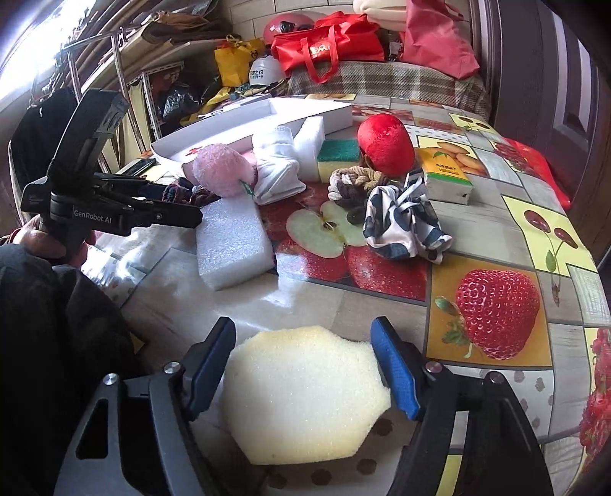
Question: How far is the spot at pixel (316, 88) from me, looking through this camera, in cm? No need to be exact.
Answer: ~71 centimeters

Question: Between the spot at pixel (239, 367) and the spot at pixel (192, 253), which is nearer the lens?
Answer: the spot at pixel (239, 367)

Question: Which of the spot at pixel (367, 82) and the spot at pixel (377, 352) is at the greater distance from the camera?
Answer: the spot at pixel (367, 82)

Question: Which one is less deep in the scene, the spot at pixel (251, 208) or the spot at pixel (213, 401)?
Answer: the spot at pixel (213, 401)

